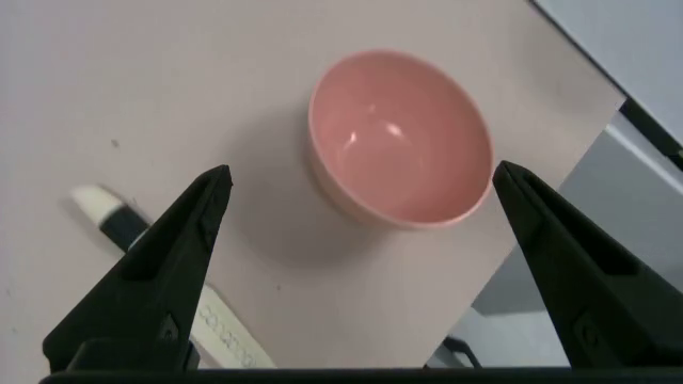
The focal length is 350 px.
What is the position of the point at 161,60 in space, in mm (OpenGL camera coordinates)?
(-164, 124, -319)

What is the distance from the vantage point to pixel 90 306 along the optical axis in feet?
0.231

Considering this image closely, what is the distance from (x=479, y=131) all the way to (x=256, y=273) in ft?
0.683

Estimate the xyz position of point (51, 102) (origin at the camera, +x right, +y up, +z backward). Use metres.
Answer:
(-0.230, 0.074, -0.275)

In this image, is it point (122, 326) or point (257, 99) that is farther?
point (257, 99)

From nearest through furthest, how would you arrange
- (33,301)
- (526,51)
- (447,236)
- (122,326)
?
1. (122,326)
2. (33,301)
3. (447,236)
4. (526,51)

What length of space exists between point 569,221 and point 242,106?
28.7 centimetres

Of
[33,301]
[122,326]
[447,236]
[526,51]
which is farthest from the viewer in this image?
[526,51]

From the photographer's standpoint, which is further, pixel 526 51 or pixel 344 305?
pixel 526 51

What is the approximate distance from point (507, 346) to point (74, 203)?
122.7 cm

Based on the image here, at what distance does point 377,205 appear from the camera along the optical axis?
0.308m

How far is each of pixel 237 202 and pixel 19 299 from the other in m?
0.148

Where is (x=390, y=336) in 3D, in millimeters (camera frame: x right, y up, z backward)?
(38, -110, -272)

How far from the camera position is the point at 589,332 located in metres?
0.080

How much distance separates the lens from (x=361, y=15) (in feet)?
1.383

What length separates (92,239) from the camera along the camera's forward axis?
0.799ft

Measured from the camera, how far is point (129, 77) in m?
0.303

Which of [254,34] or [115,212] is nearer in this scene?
[115,212]

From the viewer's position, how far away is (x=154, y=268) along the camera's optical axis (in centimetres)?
8.6

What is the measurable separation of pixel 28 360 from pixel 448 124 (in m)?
0.337

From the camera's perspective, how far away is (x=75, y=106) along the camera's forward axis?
11.01 inches

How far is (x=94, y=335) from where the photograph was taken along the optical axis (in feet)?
0.214

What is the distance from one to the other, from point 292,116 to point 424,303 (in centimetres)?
20.4
